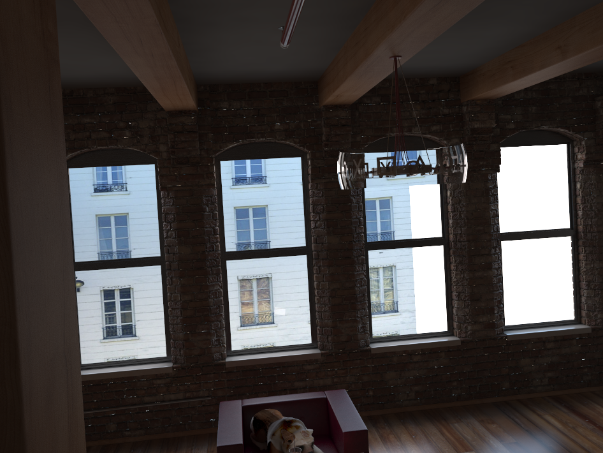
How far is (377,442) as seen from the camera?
17.0ft

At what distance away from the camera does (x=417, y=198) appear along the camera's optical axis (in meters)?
5.95

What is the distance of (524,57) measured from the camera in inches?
174

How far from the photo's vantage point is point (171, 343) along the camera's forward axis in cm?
562

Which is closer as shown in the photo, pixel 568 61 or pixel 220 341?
pixel 568 61

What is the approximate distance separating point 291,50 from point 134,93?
186 centimetres

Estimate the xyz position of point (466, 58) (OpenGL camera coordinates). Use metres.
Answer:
(1.44, 1.46, -4.86)

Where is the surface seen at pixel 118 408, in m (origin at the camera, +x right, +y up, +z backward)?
(-1.75, -1.74, -5.50)

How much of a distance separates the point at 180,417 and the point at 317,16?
403 centimetres

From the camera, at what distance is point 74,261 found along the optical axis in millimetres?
5587

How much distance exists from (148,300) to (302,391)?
1.78 metres

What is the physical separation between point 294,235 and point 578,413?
3.29 meters

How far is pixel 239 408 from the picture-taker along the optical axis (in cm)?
462

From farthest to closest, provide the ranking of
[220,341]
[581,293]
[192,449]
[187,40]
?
[581,293]
[220,341]
[192,449]
[187,40]

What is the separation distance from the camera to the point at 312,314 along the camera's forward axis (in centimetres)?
585

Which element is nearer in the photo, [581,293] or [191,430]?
[191,430]

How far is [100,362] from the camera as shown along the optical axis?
18.5 ft

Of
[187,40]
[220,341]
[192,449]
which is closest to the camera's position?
[187,40]

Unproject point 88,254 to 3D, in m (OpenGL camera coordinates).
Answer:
(-2.09, -0.28, -5.60)

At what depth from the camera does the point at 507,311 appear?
612 centimetres

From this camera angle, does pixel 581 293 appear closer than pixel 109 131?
No

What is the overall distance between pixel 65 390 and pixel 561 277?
20.1ft

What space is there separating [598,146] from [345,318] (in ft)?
10.6
